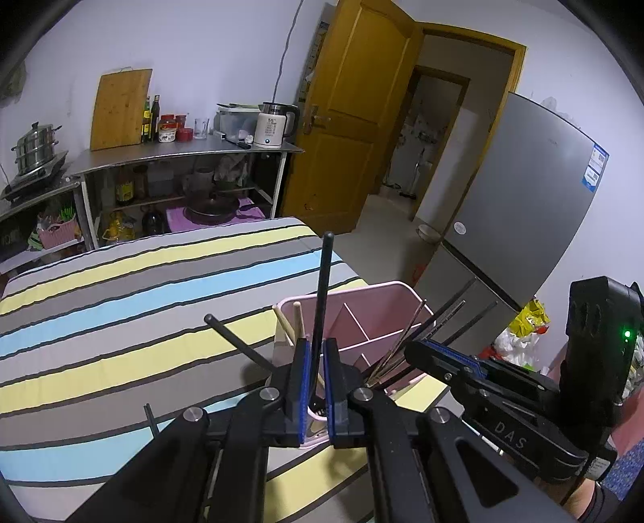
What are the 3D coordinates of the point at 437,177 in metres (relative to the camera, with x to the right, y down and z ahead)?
(1.401, -1.231, 2.497)

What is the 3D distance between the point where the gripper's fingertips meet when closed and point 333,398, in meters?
0.05

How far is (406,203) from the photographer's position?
3424mm

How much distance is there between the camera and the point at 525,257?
0.71 metres

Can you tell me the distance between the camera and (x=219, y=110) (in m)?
1.04

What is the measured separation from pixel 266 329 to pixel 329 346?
0.24 meters

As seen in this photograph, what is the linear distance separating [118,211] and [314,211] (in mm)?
1307

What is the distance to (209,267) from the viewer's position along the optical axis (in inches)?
15.77

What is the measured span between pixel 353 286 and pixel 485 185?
79.2cm

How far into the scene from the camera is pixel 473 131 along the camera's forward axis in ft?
6.29

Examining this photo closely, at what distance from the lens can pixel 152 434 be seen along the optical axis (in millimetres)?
183

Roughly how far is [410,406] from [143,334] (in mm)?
377

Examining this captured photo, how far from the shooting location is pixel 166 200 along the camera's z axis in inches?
44.91

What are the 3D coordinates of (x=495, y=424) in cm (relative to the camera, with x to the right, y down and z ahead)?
(8.4, 6.8, 8.1)

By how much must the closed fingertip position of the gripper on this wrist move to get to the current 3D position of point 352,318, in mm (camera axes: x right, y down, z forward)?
(31, 0, 99)

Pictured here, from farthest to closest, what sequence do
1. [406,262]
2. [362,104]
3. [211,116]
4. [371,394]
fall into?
[406,262]
[362,104]
[211,116]
[371,394]

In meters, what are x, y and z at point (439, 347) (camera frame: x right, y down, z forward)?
(0.083, 0.046, 0.153)

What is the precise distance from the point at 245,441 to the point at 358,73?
5.576ft

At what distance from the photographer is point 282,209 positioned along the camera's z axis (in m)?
1.55

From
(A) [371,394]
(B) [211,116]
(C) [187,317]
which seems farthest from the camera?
(B) [211,116]

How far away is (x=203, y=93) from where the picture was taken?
0.99 meters

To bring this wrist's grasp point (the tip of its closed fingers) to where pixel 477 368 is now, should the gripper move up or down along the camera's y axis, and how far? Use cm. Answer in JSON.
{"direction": "down", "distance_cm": 2.5}

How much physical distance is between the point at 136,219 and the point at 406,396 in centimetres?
158.4

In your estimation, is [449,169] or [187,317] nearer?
[187,317]

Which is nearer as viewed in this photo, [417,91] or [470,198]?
[470,198]

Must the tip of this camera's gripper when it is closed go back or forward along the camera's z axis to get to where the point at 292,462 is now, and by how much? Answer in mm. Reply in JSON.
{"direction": "forward", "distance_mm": 79}
